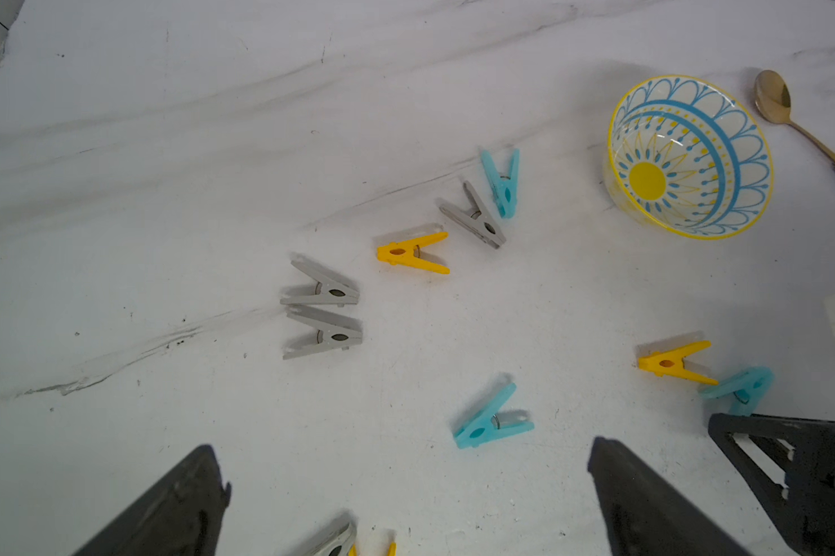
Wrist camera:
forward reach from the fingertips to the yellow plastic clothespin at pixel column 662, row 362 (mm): 154
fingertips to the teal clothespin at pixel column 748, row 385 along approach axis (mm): 146
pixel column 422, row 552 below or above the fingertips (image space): below
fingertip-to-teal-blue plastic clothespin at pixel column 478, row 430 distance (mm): 190
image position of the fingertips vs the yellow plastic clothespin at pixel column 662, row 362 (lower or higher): lower
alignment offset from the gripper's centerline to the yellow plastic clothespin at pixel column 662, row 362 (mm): right 200 / down 115
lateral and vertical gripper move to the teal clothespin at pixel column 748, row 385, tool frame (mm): right 265 / down 130
